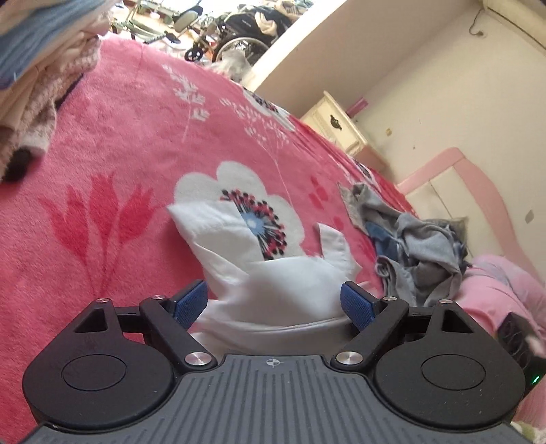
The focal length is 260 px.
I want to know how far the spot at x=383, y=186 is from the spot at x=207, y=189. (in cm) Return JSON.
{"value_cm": 107.7}
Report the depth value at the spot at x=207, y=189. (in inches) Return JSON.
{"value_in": 13.8}
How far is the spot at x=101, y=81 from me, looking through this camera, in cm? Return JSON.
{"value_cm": 29.9}
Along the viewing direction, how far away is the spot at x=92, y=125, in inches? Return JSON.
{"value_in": 10.1}
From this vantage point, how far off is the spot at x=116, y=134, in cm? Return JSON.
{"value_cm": 28.1}
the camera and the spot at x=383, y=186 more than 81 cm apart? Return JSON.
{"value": true}
